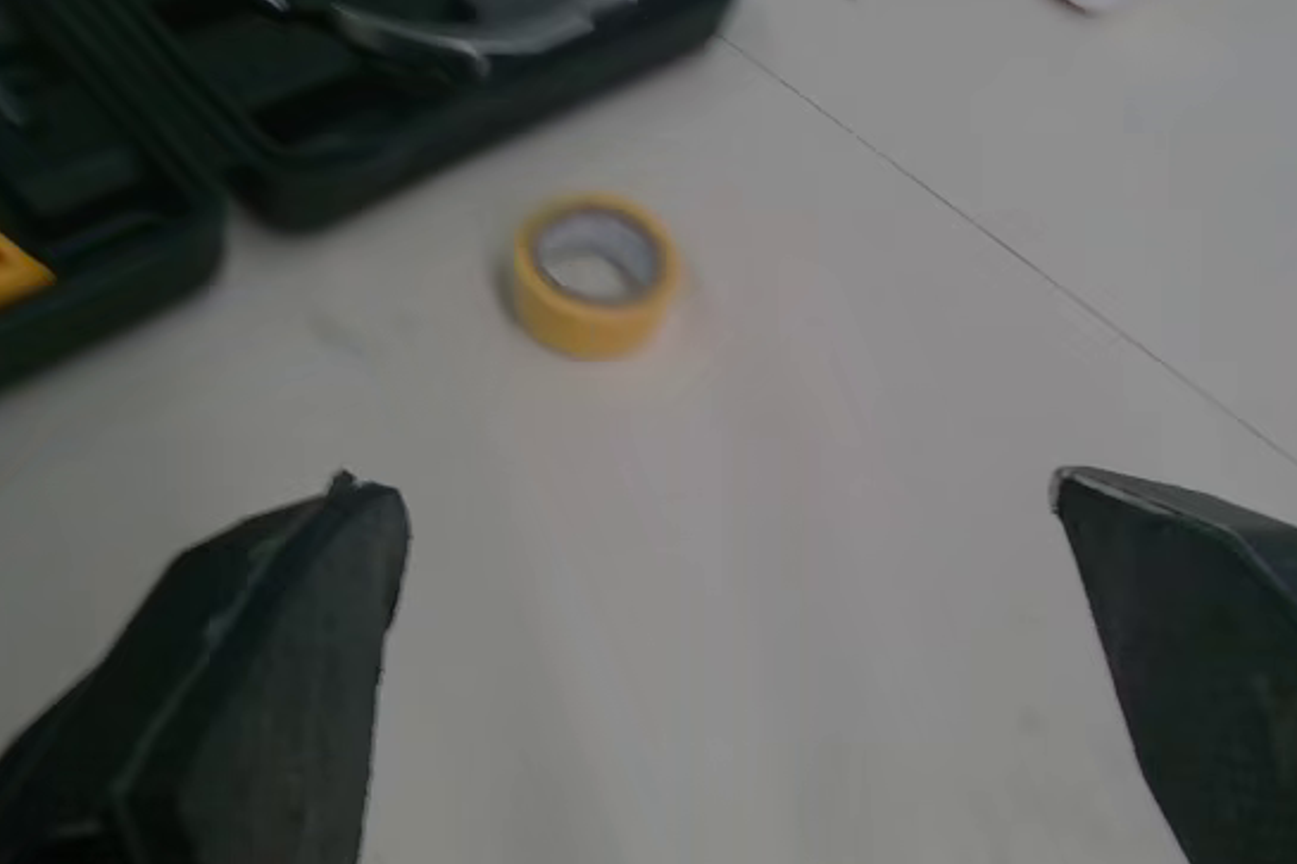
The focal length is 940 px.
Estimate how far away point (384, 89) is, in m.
0.277
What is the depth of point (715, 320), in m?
0.293
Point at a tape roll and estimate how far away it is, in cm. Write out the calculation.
Pixel: (596, 258)
Endpoints: (597, 193), (597, 358)
Apparent size = 358 - 193 = 165 px
Real size ≈ 5.1 cm
Distance = focal length × real size / apparent size = 940 × 5.1 / 165 = 29.1 cm
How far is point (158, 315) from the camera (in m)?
0.246
